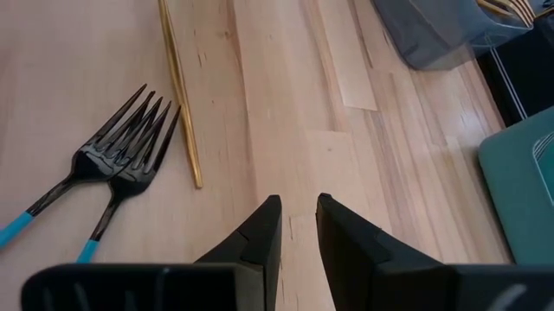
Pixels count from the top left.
As far as I can tell, point (512,108) is 37.8 cm from the camera.
The distance between the lens and point (316,250) is 18.3 cm.
A straight line from point (486,126) to point (93,174) would be 42.5 cm long.
